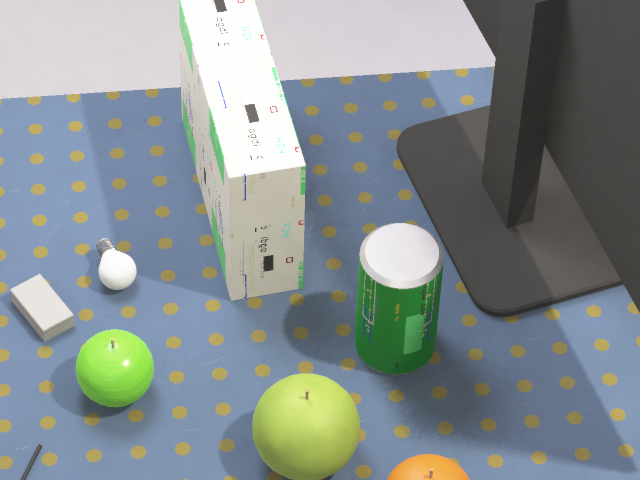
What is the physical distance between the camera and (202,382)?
188.3cm

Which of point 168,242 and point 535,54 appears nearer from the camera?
point 535,54

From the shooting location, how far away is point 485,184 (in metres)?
2.002

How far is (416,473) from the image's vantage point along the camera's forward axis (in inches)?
69.08

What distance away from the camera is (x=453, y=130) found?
2.048 metres

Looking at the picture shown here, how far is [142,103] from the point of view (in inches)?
81.65

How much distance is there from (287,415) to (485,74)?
1.540 feet

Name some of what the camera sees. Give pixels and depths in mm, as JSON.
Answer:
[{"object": "box", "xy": [242, 146], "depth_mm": 1833}, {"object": "can", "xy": [398, 298], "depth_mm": 1808}]

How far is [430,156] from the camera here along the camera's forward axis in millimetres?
2028

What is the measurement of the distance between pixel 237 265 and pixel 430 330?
16.9 centimetres

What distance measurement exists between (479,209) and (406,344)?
187 millimetres

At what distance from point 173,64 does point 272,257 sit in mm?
1307

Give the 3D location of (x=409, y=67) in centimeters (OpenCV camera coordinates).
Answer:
(12.2, -23.6, 318.1)

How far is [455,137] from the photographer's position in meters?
2.042

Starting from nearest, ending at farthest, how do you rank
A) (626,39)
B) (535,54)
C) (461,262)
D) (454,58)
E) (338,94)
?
(626,39) < (535,54) < (461,262) < (338,94) < (454,58)

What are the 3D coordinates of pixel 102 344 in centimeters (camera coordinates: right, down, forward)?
(-17.2, 8.2, 183.5)

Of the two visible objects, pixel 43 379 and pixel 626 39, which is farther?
pixel 43 379

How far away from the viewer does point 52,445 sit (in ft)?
6.040
